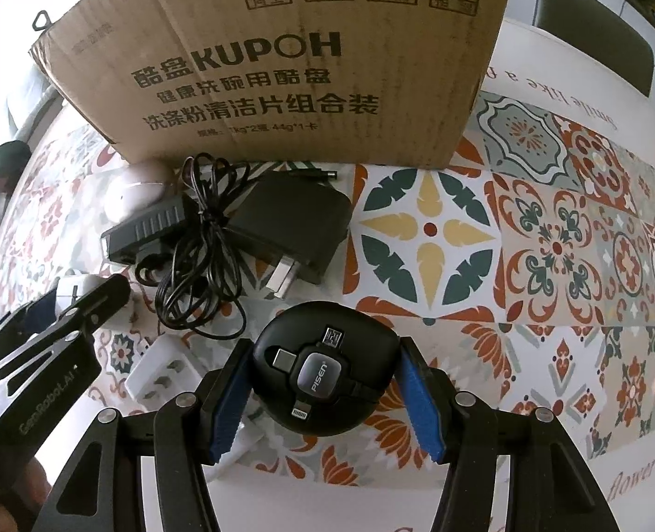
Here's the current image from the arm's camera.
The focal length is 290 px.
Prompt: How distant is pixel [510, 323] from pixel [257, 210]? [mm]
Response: Just about 147 mm.

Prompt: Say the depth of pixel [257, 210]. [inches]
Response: Pixel [257, 210] sits about 5.3 in away.

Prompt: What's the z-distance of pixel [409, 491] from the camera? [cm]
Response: Maybe 10.9 cm.

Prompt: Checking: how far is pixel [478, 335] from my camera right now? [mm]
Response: Depth: 132 mm.

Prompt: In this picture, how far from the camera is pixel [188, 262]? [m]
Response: 0.145 m, roughly.

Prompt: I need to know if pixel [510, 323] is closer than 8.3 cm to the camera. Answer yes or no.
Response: No.

